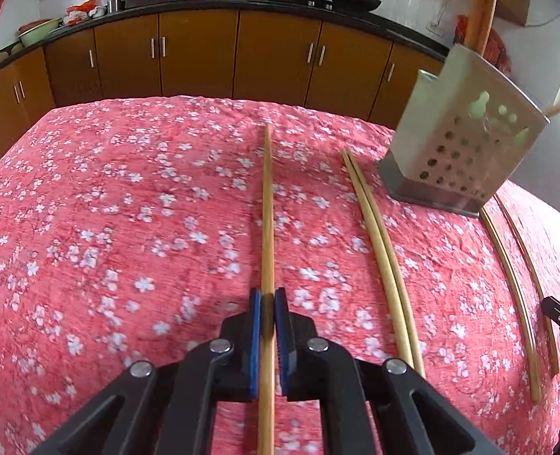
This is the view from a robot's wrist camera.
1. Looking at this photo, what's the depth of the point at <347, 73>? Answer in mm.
I'd say 1090mm.
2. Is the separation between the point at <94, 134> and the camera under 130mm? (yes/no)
No
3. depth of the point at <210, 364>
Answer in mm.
Somewhere near 66mm.
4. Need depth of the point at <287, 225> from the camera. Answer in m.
I'd say 0.165m.
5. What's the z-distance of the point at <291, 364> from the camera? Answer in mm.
I'd estimate 72mm.
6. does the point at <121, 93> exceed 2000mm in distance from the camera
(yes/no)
No
